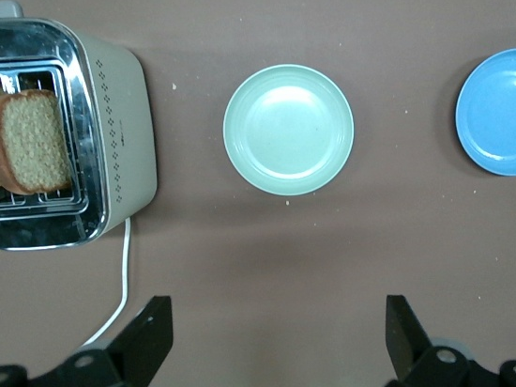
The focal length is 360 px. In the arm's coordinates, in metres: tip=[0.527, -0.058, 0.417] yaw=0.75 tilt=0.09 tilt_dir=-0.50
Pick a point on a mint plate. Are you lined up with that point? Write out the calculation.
Mint plate: at (288, 130)
Where the gripper would land: (289, 159)
Offset right in the picture ~ 0.000 m
Offset up in the picture ~ 0.047 m
Picture right, in the arm's axes = (cos(yaw), sin(yaw)) = (cos(0.75), sin(0.75)) = (0.732, 0.682)
Picture up, in the arm's axes = (-sin(yaw), cos(yaw)) = (-0.682, 0.732)
Move = offset right * picture right + offset up * picture up = 0.000 * (0.732, 0.682) + 0.047 * (-0.682, 0.732) = (-0.032, 0.034) m
Goal = tip + move = (0.527, -0.058) + (-0.032, 0.034) = (0.495, -0.024) m
Length of the move = sqrt((-0.032)**2 + 0.034**2) = 0.047 m
Lined up (within 0.02 m)? 0.047 >= 0.02, so no
